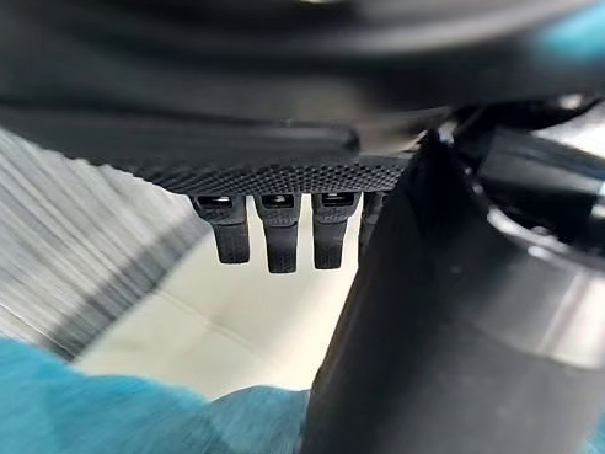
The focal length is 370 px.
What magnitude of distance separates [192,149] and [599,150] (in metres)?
0.065

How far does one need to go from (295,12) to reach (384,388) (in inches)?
2.51

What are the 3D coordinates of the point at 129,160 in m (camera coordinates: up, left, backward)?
(0.012, 0.032, -0.070)

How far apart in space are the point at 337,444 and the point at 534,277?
57 mm

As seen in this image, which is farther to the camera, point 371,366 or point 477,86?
point 371,366

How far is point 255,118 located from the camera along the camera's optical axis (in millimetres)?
60

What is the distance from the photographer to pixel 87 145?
6.5cm

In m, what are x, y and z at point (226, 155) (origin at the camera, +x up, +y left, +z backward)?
(0.013, 0.014, -0.070)

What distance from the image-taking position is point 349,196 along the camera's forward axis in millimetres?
134

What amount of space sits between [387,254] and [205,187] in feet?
0.192

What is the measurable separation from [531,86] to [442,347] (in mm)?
41

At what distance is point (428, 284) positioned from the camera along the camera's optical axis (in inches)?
2.42

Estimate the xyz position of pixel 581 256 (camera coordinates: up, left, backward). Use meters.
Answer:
(-0.004, -0.039, -0.051)

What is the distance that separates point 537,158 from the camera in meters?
0.056

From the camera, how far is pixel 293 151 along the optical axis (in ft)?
0.229

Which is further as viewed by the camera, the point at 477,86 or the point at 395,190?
the point at 395,190

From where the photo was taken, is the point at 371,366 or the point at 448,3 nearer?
the point at 448,3

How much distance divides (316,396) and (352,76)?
7.7 cm

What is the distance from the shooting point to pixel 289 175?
98 mm

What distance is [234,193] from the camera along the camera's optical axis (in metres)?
0.113

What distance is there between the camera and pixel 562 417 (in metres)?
0.060
